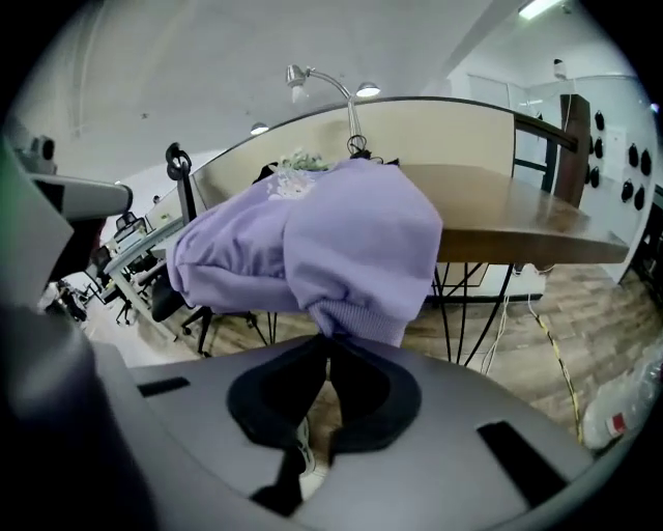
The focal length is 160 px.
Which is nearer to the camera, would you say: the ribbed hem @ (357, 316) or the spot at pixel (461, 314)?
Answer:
The ribbed hem @ (357, 316) is nearer.
